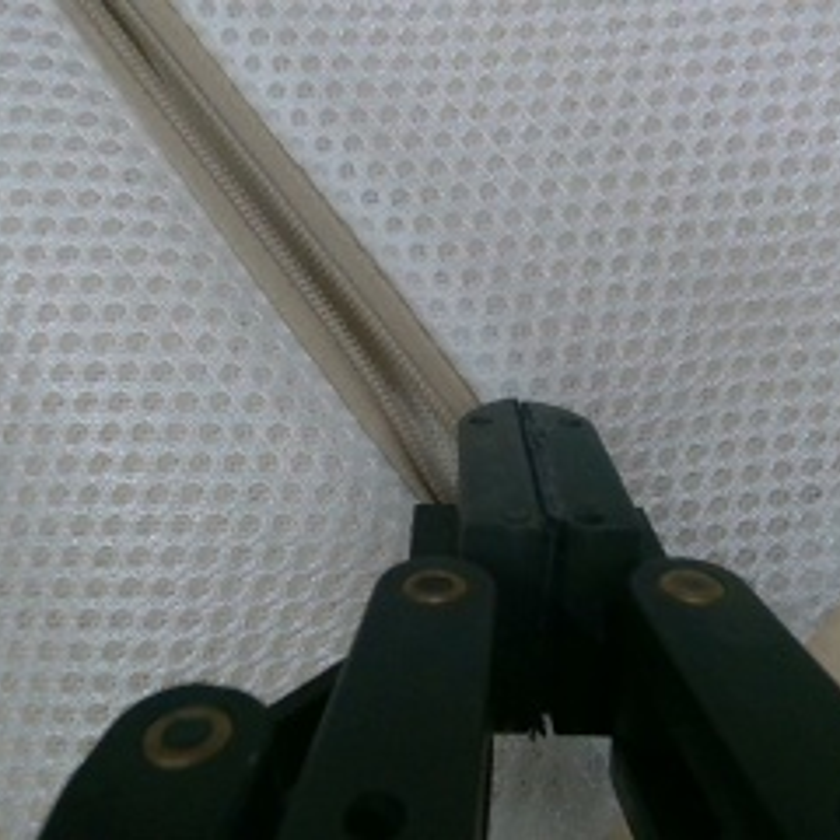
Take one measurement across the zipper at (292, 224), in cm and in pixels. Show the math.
Actual size: about 1.4 cm
Edges: (242, 263), (326, 200)
Size in the image = sqrt((326 - 242)^2 + (263 - 200)^2) = 105 px
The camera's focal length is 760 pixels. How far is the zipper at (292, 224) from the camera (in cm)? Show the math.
Depth = focal length * actual size / size in the image = 760 * 1.4 / 105 = 10.1 cm
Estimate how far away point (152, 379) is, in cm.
10.1
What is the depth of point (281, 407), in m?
0.101
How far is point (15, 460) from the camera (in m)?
0.100
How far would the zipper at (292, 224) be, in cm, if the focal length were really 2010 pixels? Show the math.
Depth = focal length * actual size / size in the image = 2010 * 1.4 / 105 = 26.8 cm
